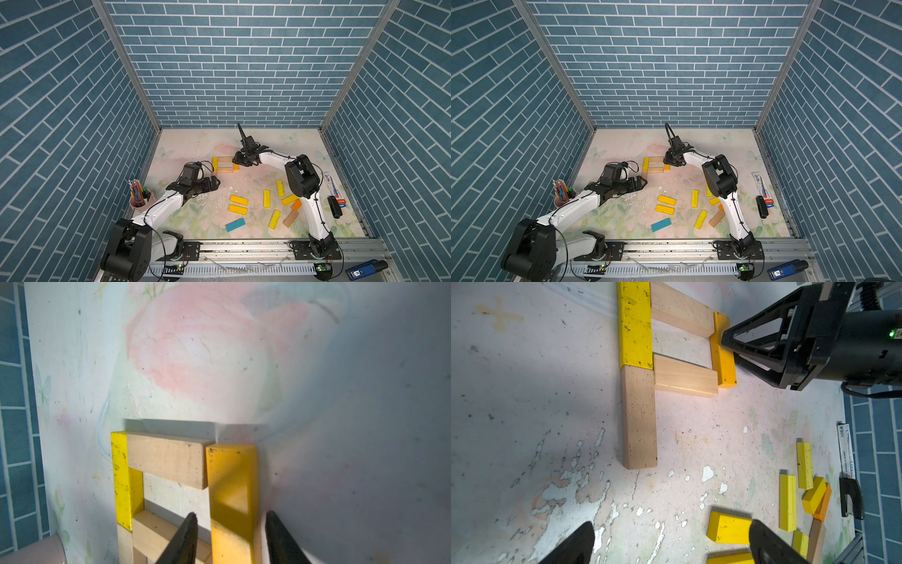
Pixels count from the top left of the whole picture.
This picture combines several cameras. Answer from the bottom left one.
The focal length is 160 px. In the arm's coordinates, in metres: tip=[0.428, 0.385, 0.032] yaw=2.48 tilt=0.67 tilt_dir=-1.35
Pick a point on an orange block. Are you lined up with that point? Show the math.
Orange block: pixel (231, 477)
Where the gripper would land if lowered straight down: (228, 517)
Gap right in the image ≈ 0.005 m
Gap up in the image ≈ 0.025 m
Image right, in the arm's axes = (cos(yaw), sin(yaw)) = (cos(2.48), sin(2.48)) = (-0.789, 0.614)
Image up, in the arm's axes = (-sin(yaw), cos(yaw)) = (-0.614, -0.789)
Move = gap right × image right + gap up × image up = 0.005 × (-0.789, 0.614) + 0.025 × (-0.614, -0.789) = (-0.019, -0.017) m
Target = tip + move = (0.428, 0.385) + (-0.019, -0.017) = (0.409, 0.368) m
Length of the move = √((-0.019)² + (-0.017)²) = 0.025 m
Lined up (within 0.02 m)? 0.025 ≥ 0.02, so no
